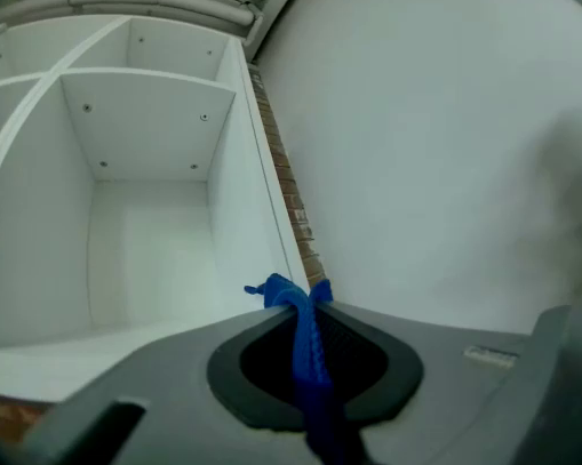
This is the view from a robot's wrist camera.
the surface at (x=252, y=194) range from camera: 0.190 metres
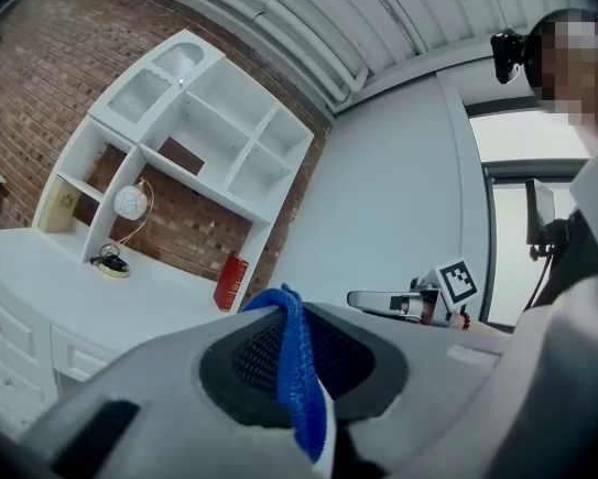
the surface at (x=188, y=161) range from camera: 0.604 metres
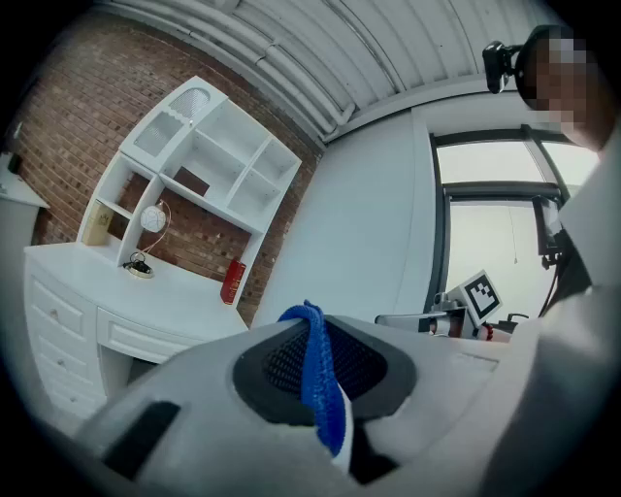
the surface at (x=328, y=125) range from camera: 1.244 metres
